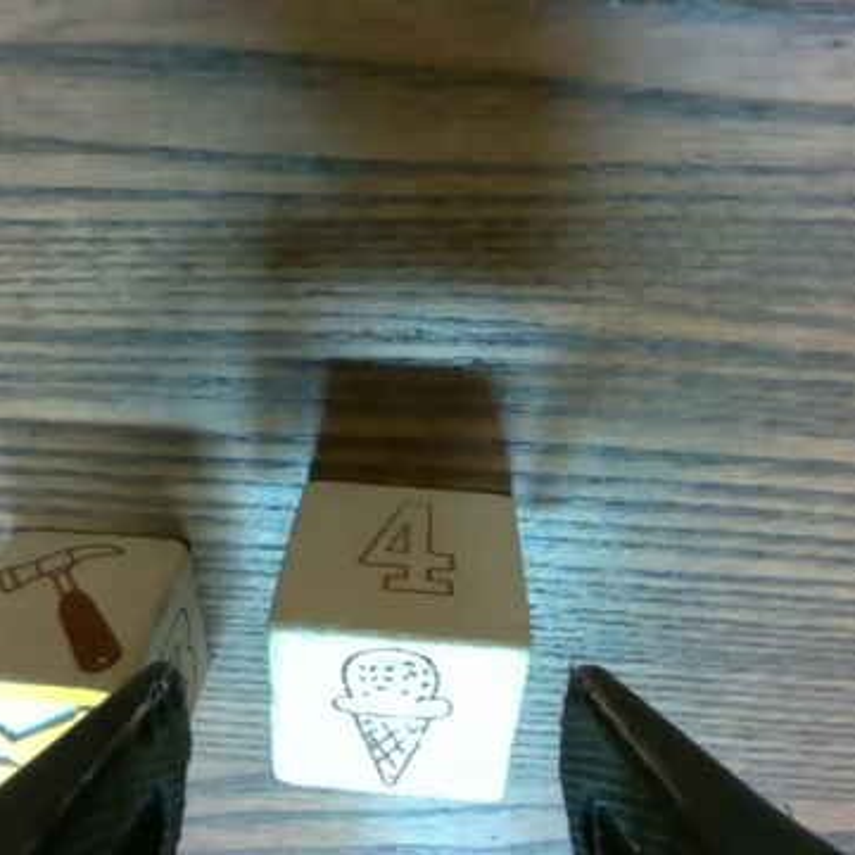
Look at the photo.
If a pointer moved straight across the picture from left to right, would it pass the cream block at (x=58, y=640) before the pale block at (x=397, y=611)?
=> yes
Would a rightward swipe starting at the cream block at (x=58, y=640), as seen by the camera, head toward the pale block at (x=397, y=611)?
=> yes
